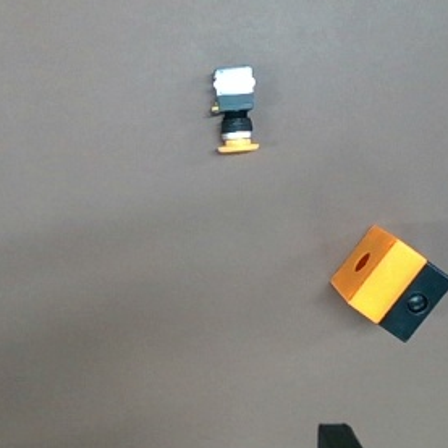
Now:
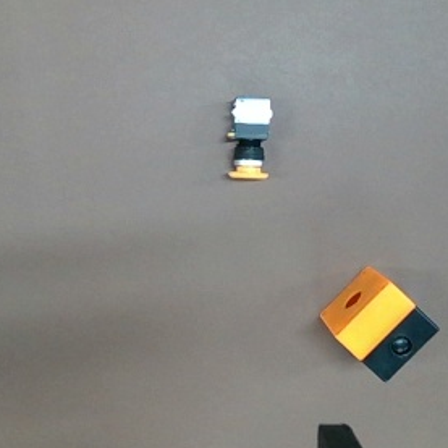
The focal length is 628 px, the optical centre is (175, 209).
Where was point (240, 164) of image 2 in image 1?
[228, 137]
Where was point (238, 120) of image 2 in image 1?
[221, 92]
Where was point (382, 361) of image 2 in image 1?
[399, 321]
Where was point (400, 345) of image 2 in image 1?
[415, 302]
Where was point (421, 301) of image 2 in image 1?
[432, 255]
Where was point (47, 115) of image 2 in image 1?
[24, 113]
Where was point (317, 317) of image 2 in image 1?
[328, 284]
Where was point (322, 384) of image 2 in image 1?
[342, 350]
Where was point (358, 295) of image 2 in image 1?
[367, 256]
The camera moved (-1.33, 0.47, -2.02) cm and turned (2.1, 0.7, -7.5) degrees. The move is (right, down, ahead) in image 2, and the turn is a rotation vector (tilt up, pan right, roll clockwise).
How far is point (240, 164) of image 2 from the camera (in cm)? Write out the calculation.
Match in image 1: (228, 137)
Lens distortion: small
Without the rotation = (228, 137) rotated by (-2.1, -0.7, 7.5) degrees = (228, 167)
Parallax in x = 228 − 240 = -12 px
Pixels from centre = 228 − 175 = 53 px
Depth = (focal length × move right − pixels from centre × move ahead) / parallax = (628 × (-1.33) − 53 × (-2.02)) / (-12) = (-835.24 − (-107.06)) / (-12) = -728.18 / (-12) = 60.7 cm
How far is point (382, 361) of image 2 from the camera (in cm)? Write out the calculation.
Match in image 1: (399, 321)
Lens distortion: small
Without the rotation = (399, 321) rotated by (-2.1, -0.7, 7.5) degrees = (374, 372)
Parallax in y = 372 − 361 = 11 px
Pixels from centre = 372 − 209 = 163 px
Depth = (focal length × move down − pixels from centre × move ahead) / parallax = (628 × 0.47 − 163 × (-2.02)) / 11 = (295.16 − (-329.26)) / 11 = 624.42 / 11 = 56.8 cm
